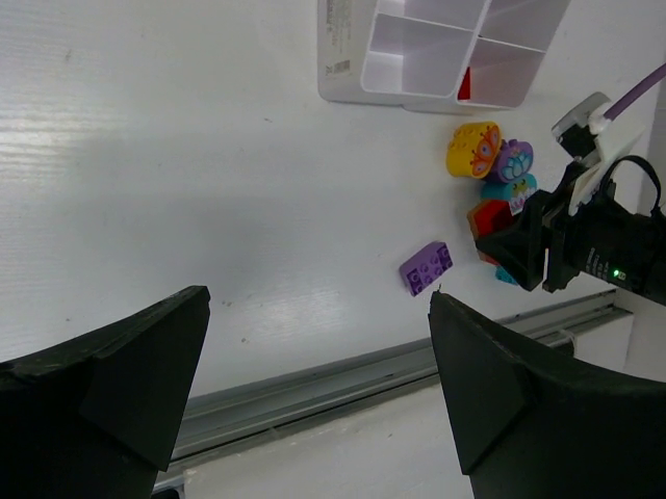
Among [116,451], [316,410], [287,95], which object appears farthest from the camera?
[316,410]

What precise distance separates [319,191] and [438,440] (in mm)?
376

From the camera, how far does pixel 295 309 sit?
392mm

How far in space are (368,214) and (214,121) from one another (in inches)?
6.75

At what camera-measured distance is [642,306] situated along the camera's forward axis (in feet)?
2.428

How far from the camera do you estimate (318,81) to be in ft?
1.161

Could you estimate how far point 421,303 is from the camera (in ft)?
1.560

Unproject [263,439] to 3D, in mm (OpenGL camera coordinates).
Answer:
(-70, -187, -409)

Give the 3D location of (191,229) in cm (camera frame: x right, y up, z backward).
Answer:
(-11.4, 1.9, -32.8)

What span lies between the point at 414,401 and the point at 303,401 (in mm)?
146

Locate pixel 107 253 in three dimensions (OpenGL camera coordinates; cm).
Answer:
(-16.7, 0.0, -30.1)

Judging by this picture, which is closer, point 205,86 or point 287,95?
point 205,86

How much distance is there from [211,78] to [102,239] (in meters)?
0.147

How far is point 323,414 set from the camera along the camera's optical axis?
1.466 ft

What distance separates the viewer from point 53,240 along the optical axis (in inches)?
11.11

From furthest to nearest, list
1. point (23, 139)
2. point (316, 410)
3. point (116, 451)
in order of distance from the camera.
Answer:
point (316, 410), point (23, 139), point (116, 451)

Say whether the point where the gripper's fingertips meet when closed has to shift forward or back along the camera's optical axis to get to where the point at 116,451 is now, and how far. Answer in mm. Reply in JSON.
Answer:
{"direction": "back", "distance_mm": 61}

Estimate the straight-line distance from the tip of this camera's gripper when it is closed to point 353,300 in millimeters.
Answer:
278

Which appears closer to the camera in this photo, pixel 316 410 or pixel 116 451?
pixel 116 451

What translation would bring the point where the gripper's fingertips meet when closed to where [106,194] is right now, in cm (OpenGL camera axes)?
(-15.7, 5.9, -14.4)

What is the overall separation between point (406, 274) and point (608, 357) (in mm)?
540

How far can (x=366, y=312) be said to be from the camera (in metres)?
0.437

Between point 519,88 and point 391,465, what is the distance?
17.64 inches

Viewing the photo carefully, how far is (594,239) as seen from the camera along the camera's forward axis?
1.037 ft

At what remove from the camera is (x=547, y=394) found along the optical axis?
0.220 feet

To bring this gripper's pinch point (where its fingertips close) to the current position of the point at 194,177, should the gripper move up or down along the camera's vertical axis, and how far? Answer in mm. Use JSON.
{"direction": "up", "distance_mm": 76}

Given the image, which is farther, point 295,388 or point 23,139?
point 295,388
